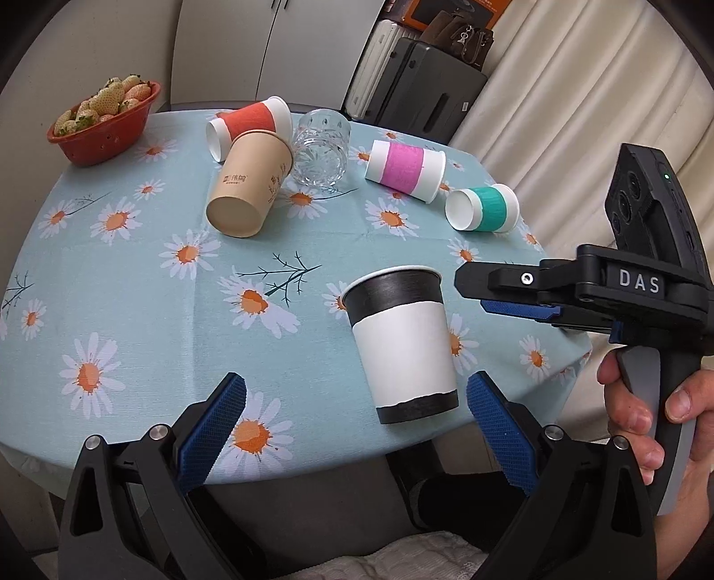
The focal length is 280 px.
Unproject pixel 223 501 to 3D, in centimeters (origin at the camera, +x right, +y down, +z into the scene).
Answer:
(-26.8, 40.1, 38.6)

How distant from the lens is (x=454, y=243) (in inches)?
12.99

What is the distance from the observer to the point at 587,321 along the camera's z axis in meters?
0.15

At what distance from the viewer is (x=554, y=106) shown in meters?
0.64

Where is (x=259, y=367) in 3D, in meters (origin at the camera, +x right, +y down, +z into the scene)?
(-0.069, 0.047, 0.178)

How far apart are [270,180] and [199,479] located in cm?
21.8

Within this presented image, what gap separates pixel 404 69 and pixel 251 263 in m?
1.18

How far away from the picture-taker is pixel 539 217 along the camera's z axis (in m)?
0.85

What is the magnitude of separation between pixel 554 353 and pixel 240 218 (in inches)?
15.40

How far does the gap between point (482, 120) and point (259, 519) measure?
60.86 inches

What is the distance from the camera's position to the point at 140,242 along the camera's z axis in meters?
0.19

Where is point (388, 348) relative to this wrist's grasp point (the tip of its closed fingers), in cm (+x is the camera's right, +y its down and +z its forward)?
(1.8, -0.5, 3.1)

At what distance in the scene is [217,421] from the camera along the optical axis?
0.08 metres

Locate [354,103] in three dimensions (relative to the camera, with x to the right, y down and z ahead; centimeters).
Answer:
(-2.2, -108.2, 125.1)

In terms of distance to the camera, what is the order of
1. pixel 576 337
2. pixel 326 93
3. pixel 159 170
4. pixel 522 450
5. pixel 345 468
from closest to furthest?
pixel 522 450 → pixel 159 170 → pixel 576 337 → pixel 345 468 → pixel 326 93

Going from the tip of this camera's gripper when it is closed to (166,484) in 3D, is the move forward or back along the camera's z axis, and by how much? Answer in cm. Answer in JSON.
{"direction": "back", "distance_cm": 8.6}

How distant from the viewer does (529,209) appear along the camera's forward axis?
87.9 cm

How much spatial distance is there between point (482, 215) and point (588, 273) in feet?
0.89

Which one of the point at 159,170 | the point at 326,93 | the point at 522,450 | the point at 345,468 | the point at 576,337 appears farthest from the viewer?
the point at 326,93

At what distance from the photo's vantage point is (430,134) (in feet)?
3.57

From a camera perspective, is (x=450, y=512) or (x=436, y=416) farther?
(x=450, y=512)

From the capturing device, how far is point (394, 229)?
303mm

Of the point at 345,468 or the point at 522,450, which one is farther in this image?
the point at 345,468

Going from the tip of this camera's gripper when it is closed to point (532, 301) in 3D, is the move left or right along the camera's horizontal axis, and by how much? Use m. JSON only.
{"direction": "right", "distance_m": 0.083}

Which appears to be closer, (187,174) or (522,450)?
(522,450)

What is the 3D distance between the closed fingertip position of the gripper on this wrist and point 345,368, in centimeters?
7.2

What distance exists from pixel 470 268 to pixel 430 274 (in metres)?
0.04
